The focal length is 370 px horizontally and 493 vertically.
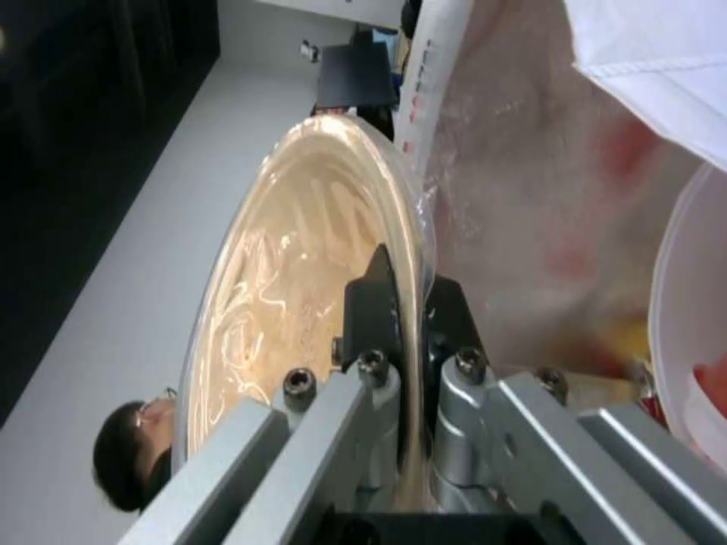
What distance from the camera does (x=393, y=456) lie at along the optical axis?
0.330ft

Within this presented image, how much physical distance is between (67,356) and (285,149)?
3.31 meters

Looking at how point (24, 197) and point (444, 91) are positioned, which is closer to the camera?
point (444, 91)

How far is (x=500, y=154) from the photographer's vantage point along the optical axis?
30.3 cm

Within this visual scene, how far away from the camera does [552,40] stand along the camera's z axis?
25.7 cm

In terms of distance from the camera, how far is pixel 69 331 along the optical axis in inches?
107.93

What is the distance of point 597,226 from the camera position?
342 mm

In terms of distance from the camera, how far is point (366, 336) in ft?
0.35

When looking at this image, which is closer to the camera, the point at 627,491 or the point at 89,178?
the point at 627,491

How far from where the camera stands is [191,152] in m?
3.77

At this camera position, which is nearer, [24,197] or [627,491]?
[627,491]

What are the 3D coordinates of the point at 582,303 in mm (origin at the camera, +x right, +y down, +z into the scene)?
(224, 20, 372)

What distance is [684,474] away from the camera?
2.60 inches

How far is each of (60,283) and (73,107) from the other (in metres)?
1.41

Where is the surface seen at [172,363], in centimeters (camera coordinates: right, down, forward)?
(-143.1, 49.1, 273.6)

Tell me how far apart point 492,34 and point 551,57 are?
0.173 ft
